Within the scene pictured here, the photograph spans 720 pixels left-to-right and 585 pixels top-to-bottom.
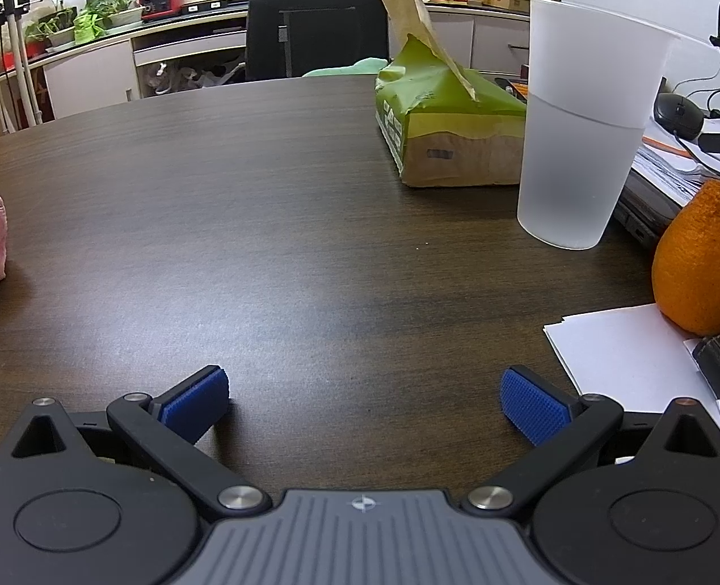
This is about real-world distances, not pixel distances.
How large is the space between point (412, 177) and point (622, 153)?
0.136 m

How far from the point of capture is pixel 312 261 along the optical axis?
0.712 feet

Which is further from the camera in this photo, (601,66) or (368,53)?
(368,53)

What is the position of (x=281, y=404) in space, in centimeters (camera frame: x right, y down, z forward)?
(-2.9, 4.2, 15.4)

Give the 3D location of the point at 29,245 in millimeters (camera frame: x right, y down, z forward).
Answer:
(-237, -30, 233)

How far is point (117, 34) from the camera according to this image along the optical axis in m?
1.173

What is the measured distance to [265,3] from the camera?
1057 mm

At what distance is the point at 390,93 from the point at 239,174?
12.9 cm

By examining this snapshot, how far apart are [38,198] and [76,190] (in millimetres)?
45

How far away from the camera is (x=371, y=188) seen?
0.903 feet

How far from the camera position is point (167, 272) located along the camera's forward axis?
0.691ft

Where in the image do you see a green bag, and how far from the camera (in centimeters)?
(449, 126), 25.3 centimeters

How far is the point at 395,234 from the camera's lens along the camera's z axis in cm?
23.7

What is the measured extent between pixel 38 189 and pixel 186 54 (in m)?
1.289

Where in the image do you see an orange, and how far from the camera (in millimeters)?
(712,259), 144 millimeters

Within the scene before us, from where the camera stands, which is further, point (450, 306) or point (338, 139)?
point (338, 139)

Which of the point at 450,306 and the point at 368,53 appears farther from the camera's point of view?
the point at 368,53

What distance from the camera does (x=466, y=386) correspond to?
15.9 centimetres

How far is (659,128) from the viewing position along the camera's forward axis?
0.304 meters
